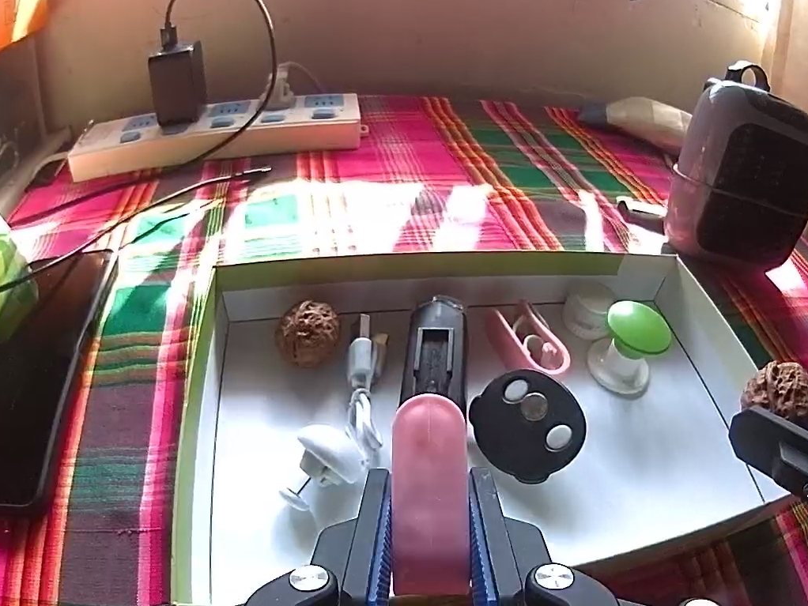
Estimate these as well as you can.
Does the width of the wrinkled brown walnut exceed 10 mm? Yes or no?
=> Yes.
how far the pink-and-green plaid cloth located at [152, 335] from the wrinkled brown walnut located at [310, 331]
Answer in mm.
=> 91 mm.
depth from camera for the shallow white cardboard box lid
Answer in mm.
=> 224 mm.
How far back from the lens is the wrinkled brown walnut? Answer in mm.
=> 197 mm.
